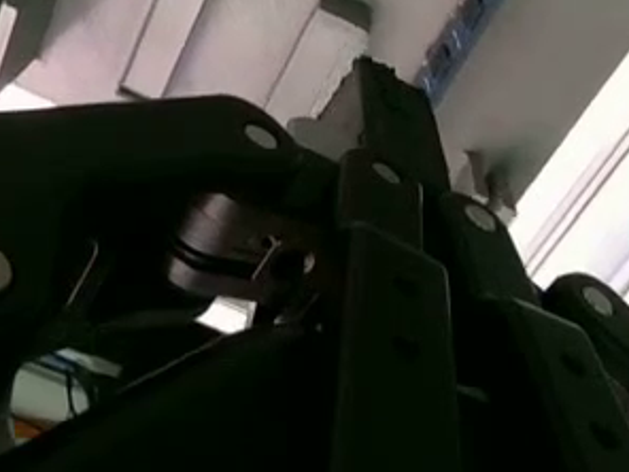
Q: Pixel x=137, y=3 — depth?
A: about 240 mm
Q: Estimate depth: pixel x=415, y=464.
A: about 74 mm
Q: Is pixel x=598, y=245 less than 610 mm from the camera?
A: yes
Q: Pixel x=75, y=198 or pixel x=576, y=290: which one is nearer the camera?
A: pixel x=75, y=198
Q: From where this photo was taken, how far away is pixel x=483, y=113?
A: about 264 mm
